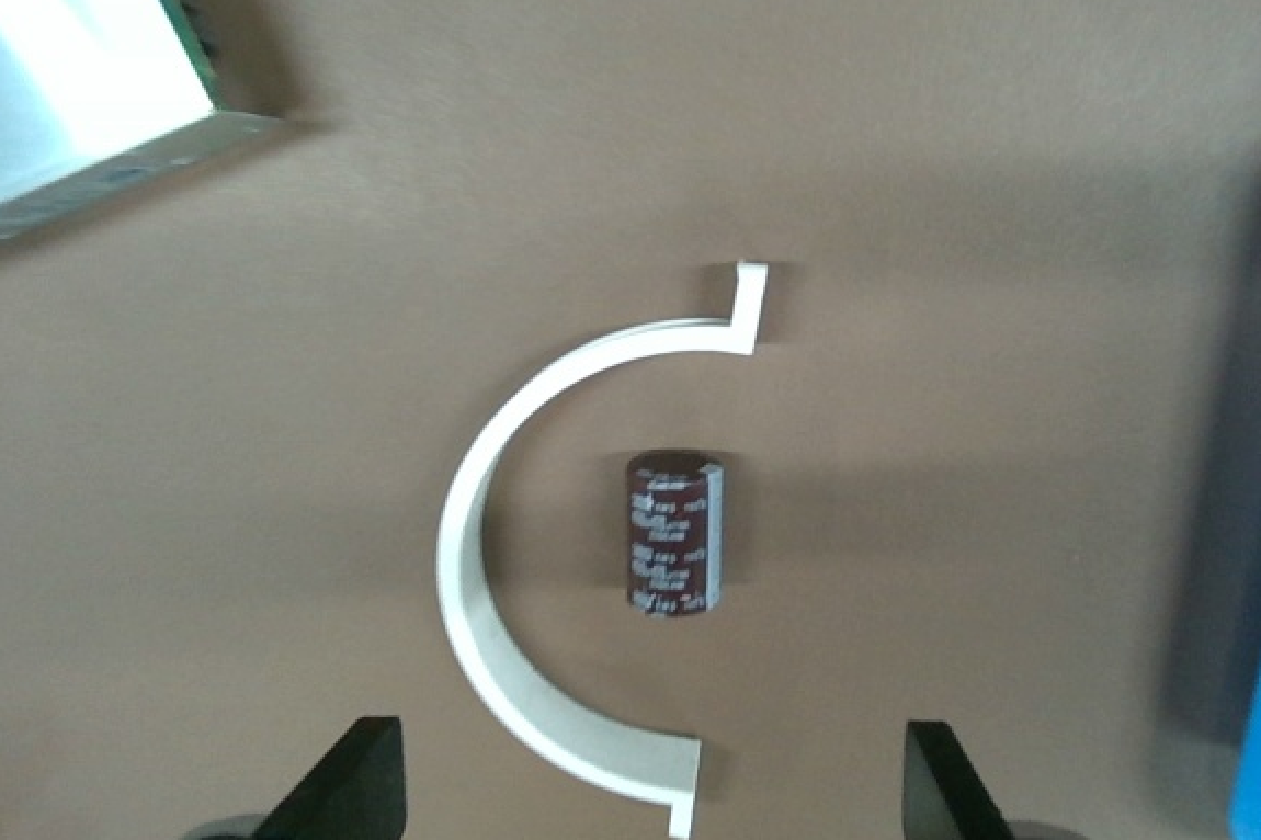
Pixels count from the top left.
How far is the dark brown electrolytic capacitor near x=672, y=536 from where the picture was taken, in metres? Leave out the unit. 0.257
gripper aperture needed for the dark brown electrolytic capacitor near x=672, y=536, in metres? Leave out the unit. 0.028
